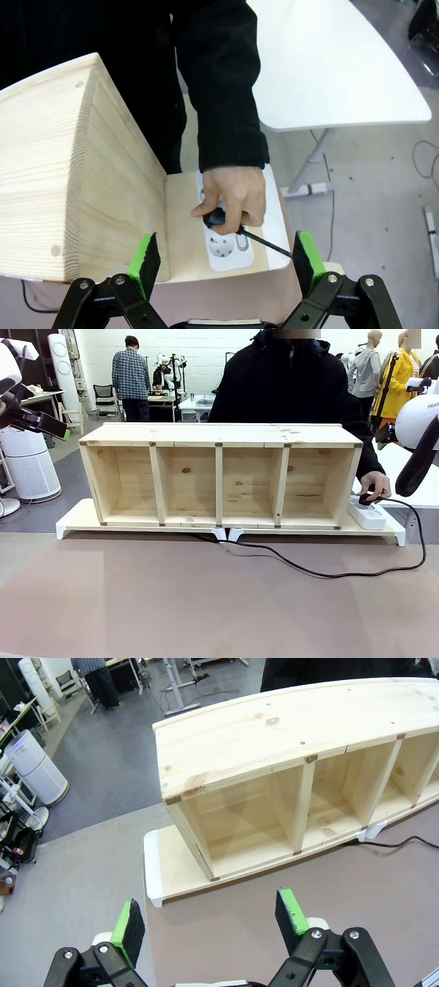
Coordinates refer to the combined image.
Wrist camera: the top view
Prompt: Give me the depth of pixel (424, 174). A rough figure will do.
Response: about 141 cm

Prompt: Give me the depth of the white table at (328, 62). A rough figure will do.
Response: about 67 cm

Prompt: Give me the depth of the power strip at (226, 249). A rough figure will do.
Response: about 36 cm

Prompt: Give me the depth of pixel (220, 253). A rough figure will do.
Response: about 36 cm

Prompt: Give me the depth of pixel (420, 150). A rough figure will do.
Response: about 150 cm

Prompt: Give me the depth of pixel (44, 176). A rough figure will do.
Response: about 15 cm

